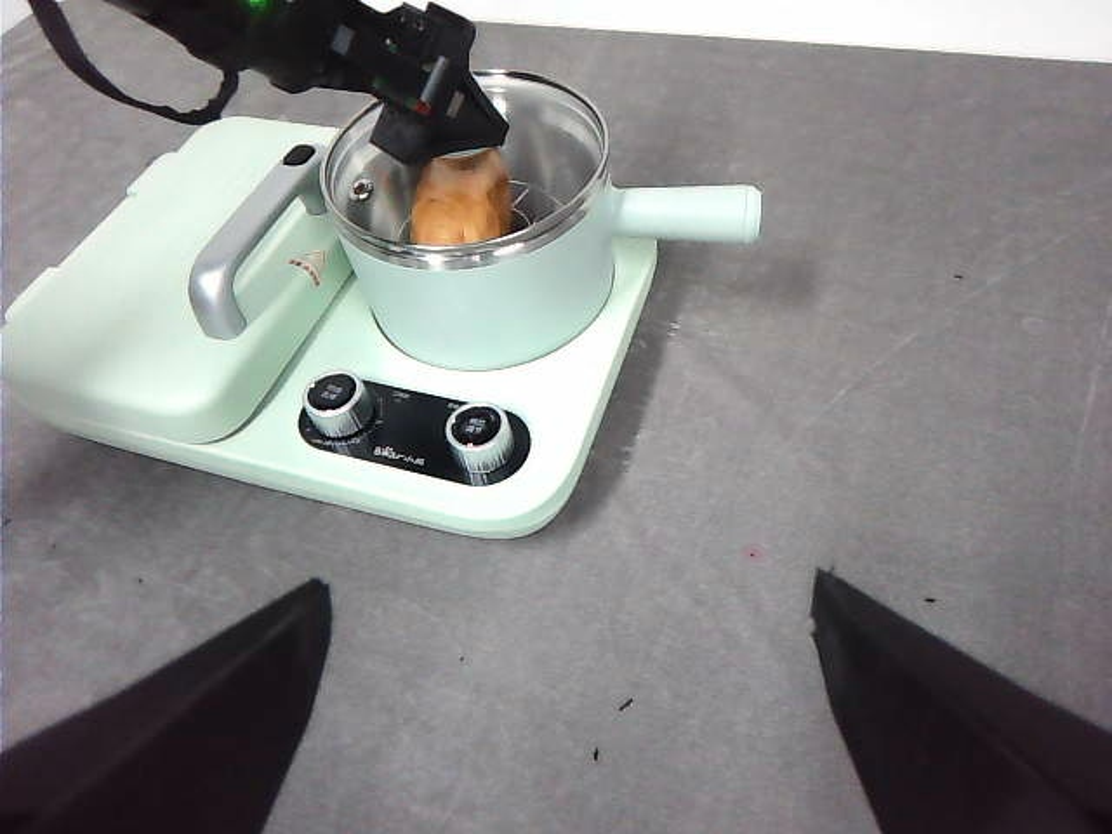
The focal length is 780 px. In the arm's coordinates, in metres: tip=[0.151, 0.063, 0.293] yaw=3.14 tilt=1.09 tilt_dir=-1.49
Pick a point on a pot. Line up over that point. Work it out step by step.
Pot: pixel (483, 313)
Where the gripper would land: below the image
Error right in the image: about -0.071 m
Error up in the image: about 0.252 m
Image right, in the arm's axes = (cos(yaw), sin(yaw)) = (cos(3.14), sin(3.14)) = (-1.000, 0.002)
Image up, in the arm's axes = (-sin(yaw), cos(yaw)) = (-0.002, -1.000)
Move = error right * image right + error up * image up = -0.071 * (-1.000, 0.002) + 0.252 * (-0.002, -1.000) = (0.070, -0.252) m
New position = tip + move = (0.151, 0.063) + (0.070, -0.252) = (0.221, -0.189) m
Distance to move = sqrt(0.070^2 + (-0.252)^2) = 0.262 m
Lined up to begin with (within 0.02 m)? 0.262 >= 0.02, so no
